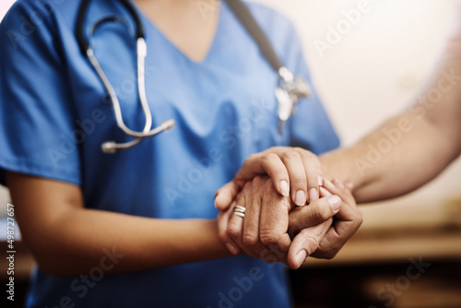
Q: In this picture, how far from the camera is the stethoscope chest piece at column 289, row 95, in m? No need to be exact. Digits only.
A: 0.60
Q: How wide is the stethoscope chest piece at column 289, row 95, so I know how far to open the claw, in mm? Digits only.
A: 36
